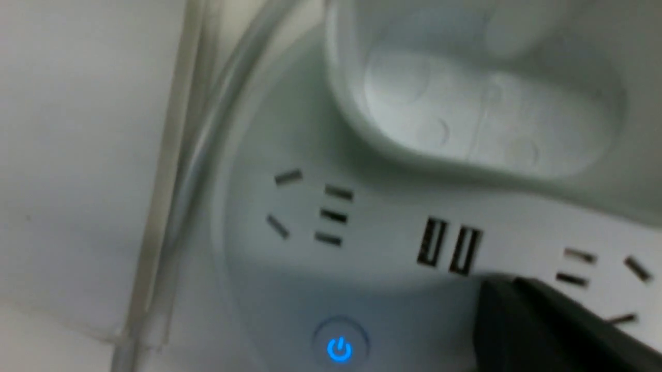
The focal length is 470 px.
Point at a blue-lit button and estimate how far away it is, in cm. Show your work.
Pixel: (341, 339)
Opposite edges: (313, 340), (368, 343)
Apparent size = √((368 − 313)² + (343 − 340)²) = 55 px
Physical size ≈ 1.5 cm
Distance = focal length × physical size / apparent size = 470 × 1.5 / 55 = 12.8 cm
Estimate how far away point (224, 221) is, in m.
0.131
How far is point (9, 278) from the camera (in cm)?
12.8
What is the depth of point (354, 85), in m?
0.122
